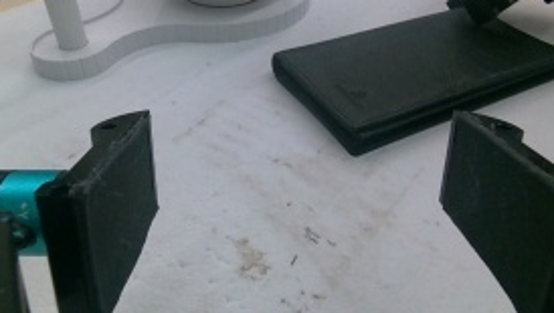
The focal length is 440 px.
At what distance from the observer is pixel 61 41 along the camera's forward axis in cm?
29.2

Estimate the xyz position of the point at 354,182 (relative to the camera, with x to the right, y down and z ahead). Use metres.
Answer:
(0.040, 0.013, 0.231)

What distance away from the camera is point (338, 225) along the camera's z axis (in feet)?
0.688

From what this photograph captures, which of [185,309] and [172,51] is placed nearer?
[185,309]

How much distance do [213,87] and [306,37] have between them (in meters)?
0.098

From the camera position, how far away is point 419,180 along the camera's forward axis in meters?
0.233

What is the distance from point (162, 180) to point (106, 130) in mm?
136

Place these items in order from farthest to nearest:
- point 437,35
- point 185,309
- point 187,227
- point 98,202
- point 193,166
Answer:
1. point 437,35
2. point 193,166
3. point 187,227
4. point 185,309
5. point 98,202

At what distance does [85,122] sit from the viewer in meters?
0.259

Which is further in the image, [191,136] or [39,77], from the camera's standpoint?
[39,77]

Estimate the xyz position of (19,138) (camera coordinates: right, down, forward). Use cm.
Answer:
(-14.9, -1.0, 24.7)

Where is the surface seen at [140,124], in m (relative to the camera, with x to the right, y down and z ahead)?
(-0.031, -0.007, 0.097)

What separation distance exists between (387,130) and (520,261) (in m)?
0.165

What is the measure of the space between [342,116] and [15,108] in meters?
0.201

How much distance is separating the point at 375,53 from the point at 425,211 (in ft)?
0.396

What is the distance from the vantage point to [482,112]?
0.280 m

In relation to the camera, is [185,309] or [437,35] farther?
[437,35]

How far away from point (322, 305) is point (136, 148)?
11.7cm

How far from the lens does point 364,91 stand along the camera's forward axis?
0.848ft

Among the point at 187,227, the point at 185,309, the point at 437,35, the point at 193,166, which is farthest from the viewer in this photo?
the point at 437,35

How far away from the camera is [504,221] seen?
8.8cm

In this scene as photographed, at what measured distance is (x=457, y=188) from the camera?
0.106 metres

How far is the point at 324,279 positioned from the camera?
0.188 metres
